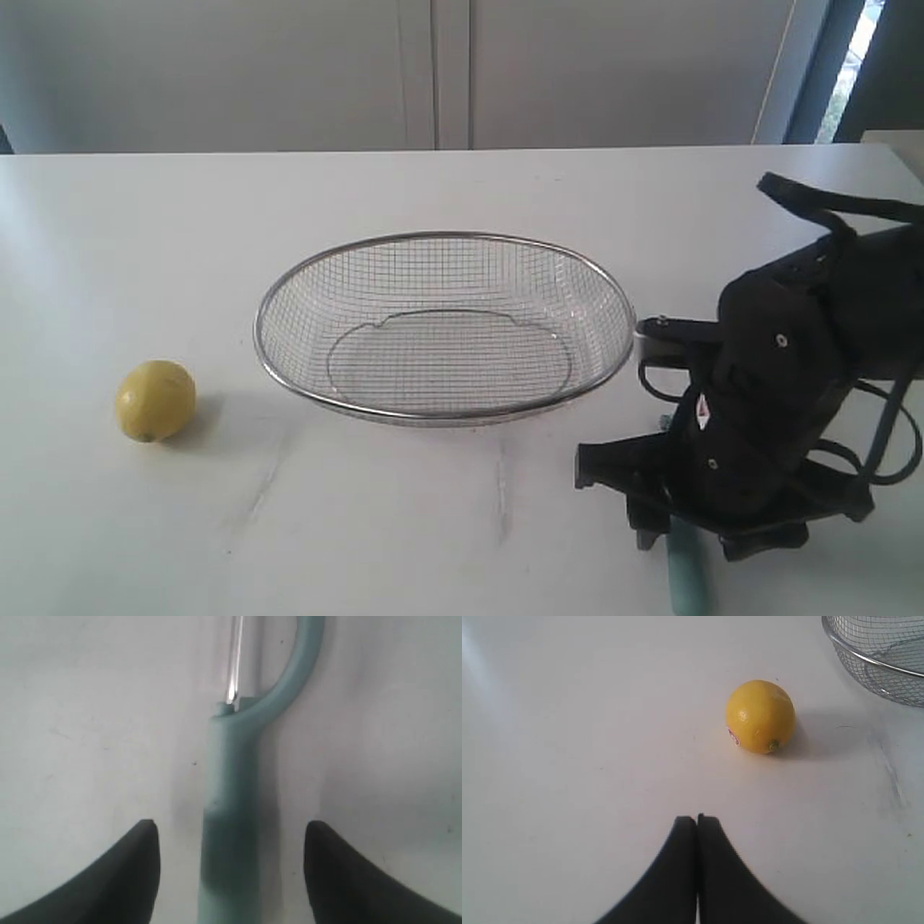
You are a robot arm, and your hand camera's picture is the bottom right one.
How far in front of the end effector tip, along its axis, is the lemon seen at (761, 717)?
~17.4 centimeters.
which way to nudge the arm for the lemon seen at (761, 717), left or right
Right.
